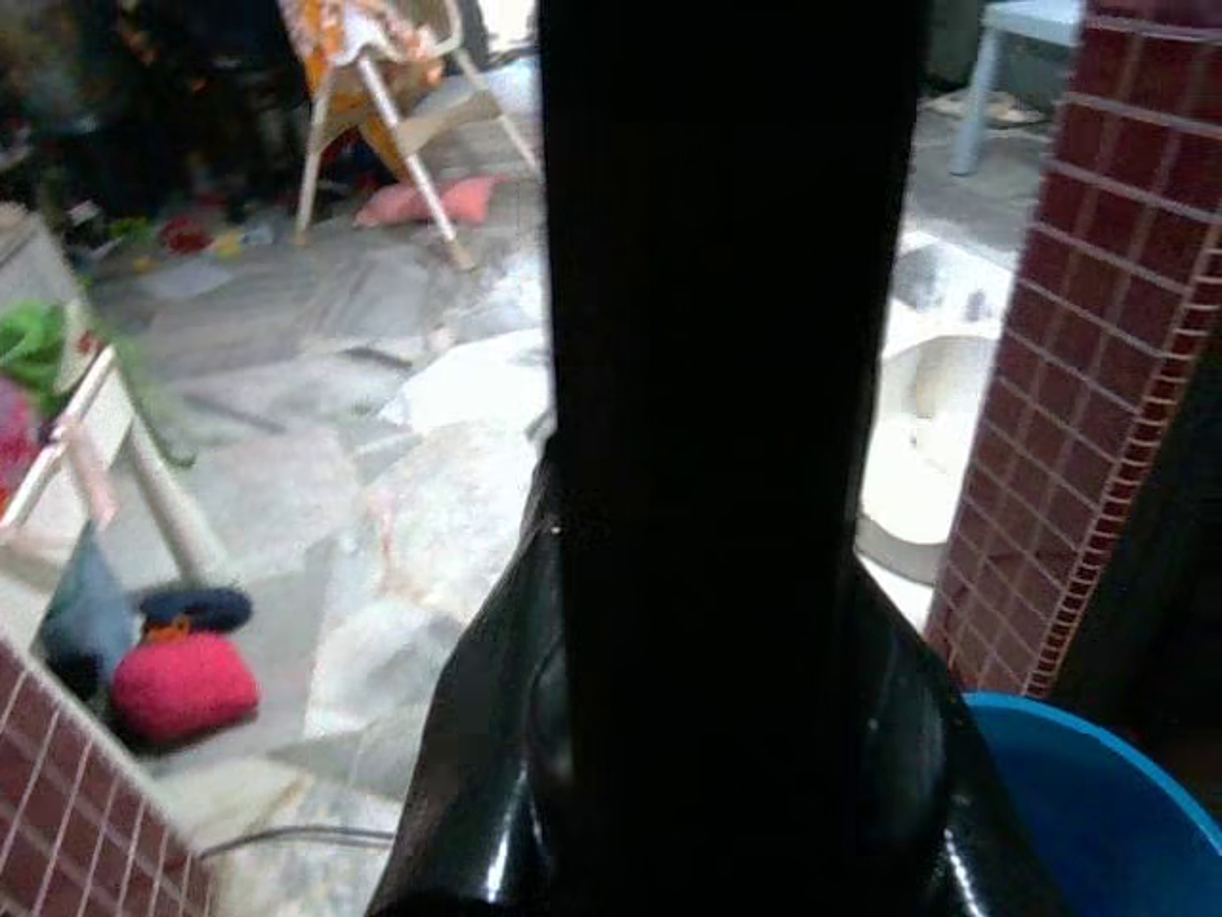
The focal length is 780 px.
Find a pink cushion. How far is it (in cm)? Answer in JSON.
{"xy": [180, 688], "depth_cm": 96.3}
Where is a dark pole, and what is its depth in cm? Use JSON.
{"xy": [728, 153], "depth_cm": 5.3}
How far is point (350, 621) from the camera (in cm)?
110.9
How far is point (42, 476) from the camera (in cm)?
78.6
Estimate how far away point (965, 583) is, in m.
0.855
